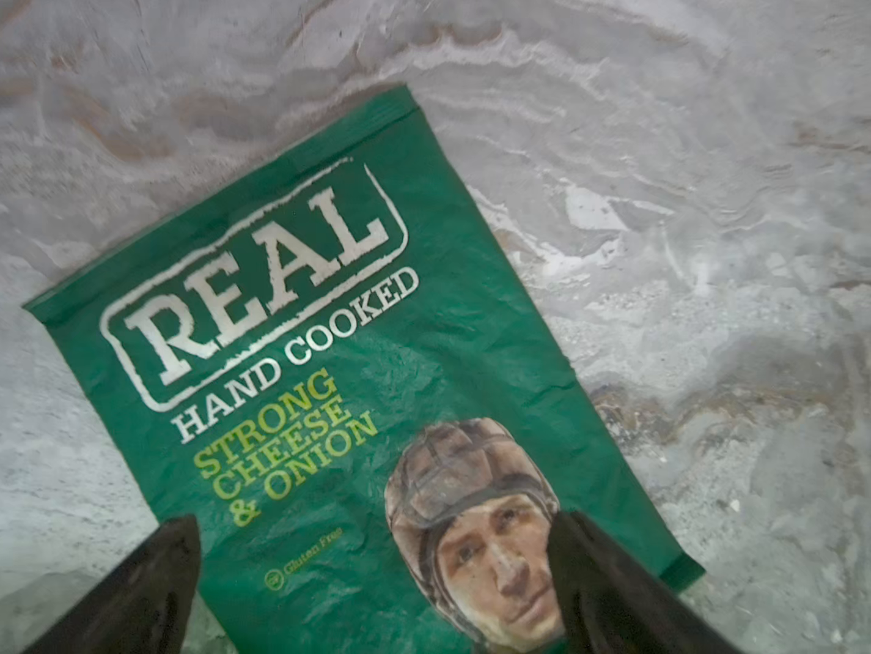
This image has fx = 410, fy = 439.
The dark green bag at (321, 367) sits 9.3 centimeters from the gripper's fingertips.
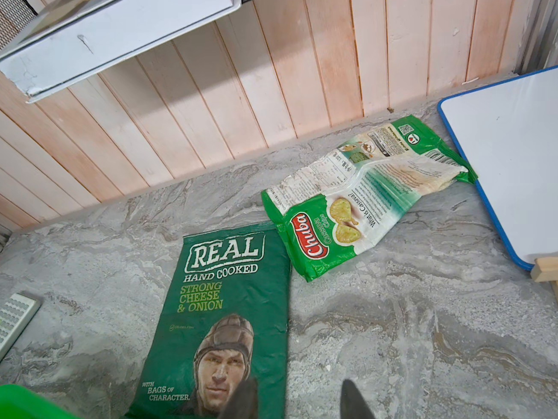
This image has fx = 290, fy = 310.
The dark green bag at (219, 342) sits 29.7 centimeters from the gripper's fingertips.
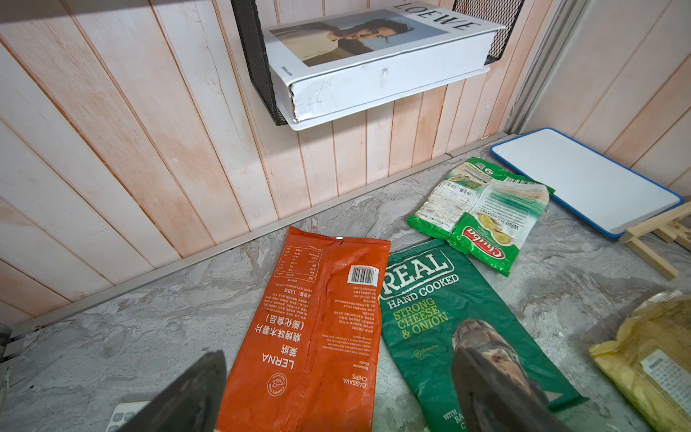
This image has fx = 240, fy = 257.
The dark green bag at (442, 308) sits 31.5 centimeters from the gripper's fingertips.
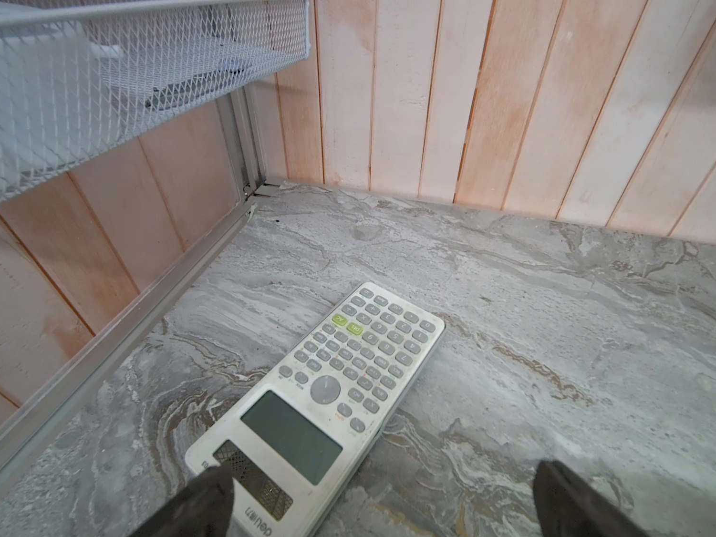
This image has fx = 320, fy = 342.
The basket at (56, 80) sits 18.1 centimeters from the gripper's fingertips.
